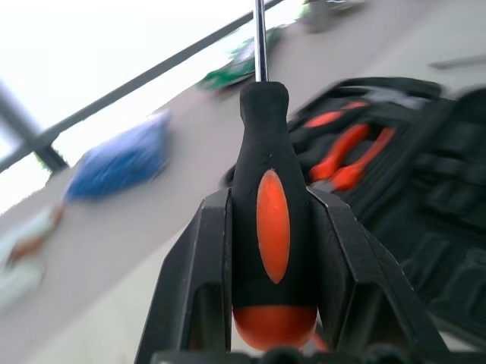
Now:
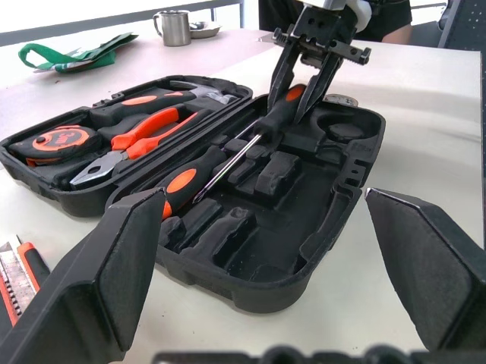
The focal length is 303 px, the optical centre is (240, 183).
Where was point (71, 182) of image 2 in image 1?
hidden
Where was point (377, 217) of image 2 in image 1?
on the gripper
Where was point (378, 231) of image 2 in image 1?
on the gripper
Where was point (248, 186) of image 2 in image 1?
[480, 220]
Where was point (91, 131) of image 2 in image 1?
hidden
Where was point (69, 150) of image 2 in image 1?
hidden
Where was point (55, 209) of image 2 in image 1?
hidden
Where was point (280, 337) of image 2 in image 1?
out of view
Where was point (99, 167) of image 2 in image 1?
hidden
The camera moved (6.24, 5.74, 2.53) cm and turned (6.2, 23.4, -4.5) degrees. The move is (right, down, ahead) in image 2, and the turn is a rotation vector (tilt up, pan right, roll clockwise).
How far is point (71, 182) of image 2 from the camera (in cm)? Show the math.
Same point in image 1: hidden, so can't triangulate
Depth ≈ 22.3 cm
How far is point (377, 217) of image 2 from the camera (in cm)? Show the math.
Same point in image 1: it moves with the camera, so can't triangulate
Depth ≈ 9.6 cm
